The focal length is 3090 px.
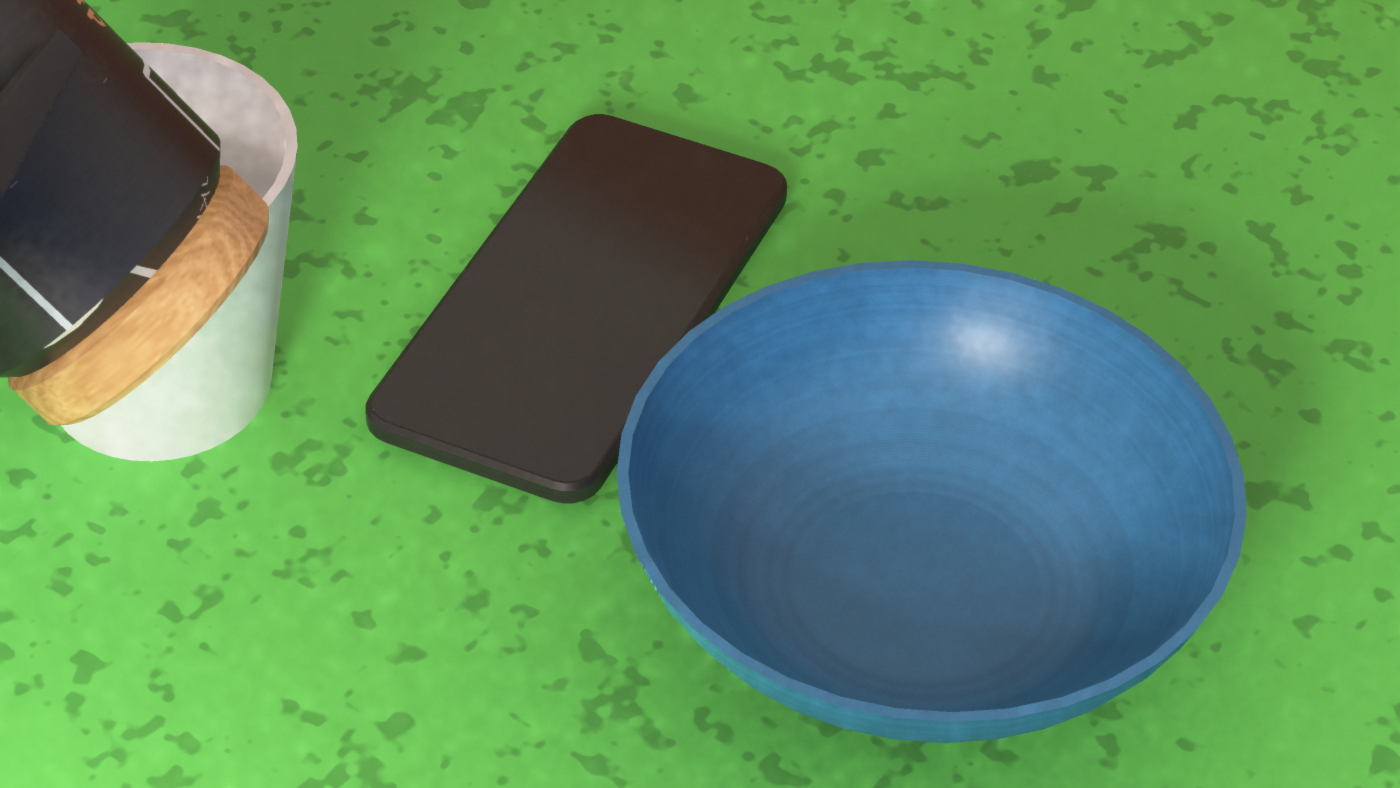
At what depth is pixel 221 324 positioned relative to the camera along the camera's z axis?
0.822 meters

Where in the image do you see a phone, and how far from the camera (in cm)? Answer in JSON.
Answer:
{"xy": [575, 306], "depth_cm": 89.4}

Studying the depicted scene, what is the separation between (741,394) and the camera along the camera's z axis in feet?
2.775

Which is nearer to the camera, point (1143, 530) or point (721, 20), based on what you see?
point (1143, 530)

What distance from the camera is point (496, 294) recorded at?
0.897 metres

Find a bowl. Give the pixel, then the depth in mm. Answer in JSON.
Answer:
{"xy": [930, 498], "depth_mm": 849}

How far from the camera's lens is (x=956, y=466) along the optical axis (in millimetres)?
857

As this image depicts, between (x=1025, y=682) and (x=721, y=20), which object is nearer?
(x=1025, y=682)

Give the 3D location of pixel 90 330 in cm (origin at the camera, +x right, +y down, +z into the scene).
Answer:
(-12.6, -1.3, 63.6)

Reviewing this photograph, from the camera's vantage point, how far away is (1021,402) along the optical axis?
0.856 meters

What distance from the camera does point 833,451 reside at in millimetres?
855

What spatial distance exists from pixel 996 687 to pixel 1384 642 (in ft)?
0.353

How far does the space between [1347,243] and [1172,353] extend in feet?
0.249

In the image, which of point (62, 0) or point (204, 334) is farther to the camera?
point (204, 334)

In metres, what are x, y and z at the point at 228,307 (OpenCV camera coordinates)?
(-0.125, -0.023, 0.818)

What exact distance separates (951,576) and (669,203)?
16.3 cm

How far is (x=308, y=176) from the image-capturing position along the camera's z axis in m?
0.943

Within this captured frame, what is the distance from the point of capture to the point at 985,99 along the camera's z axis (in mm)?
976

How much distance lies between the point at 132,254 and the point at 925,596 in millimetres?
275
